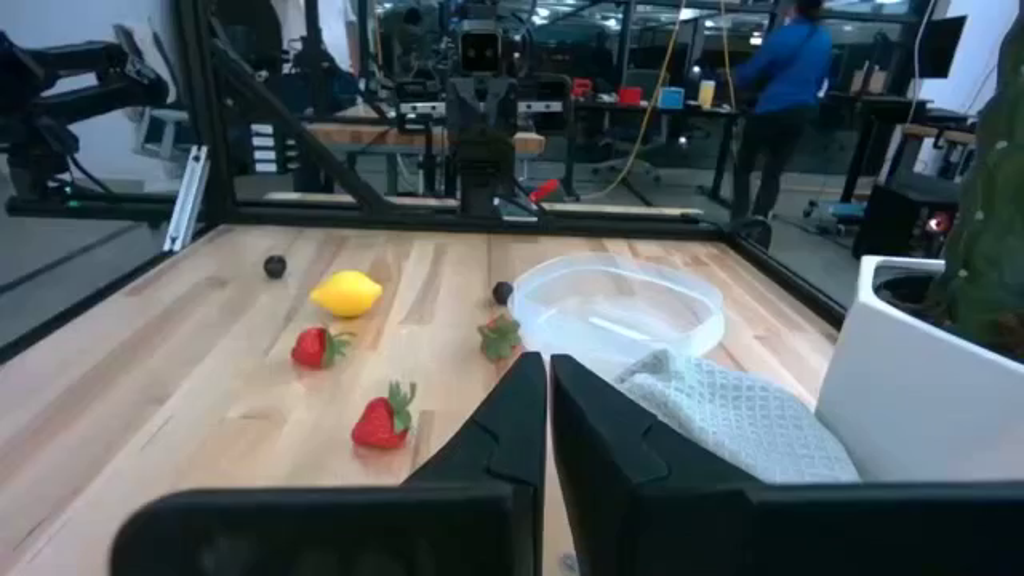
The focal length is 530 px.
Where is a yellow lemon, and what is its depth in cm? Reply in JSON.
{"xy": [346, 293], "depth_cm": 47.2}
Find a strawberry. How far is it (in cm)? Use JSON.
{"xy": [386, 421], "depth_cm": 32.3}
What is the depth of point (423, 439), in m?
0.342
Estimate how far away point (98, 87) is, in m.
0.768
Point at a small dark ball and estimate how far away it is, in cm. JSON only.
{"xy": [276, 264], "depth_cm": 55.5}
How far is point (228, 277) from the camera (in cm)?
55.1
